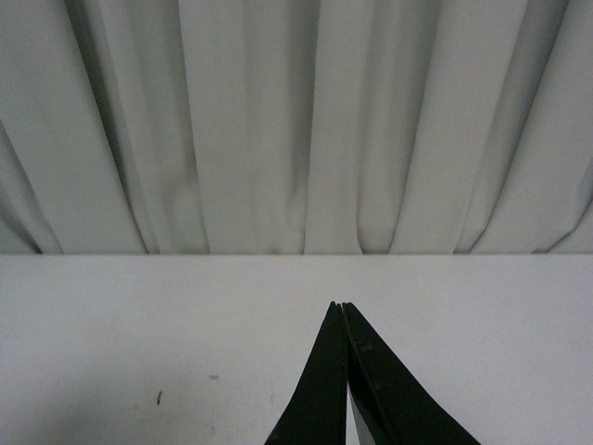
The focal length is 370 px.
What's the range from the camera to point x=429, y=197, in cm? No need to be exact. About 48 cm.
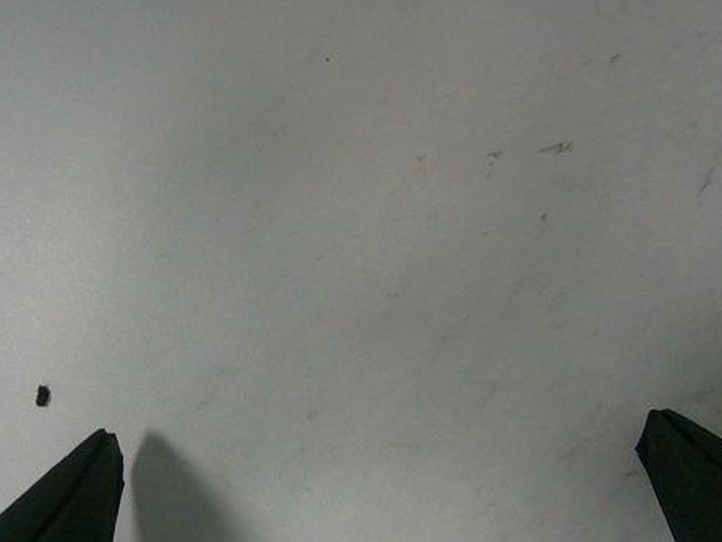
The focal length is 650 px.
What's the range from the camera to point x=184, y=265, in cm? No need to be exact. About 11 cm.
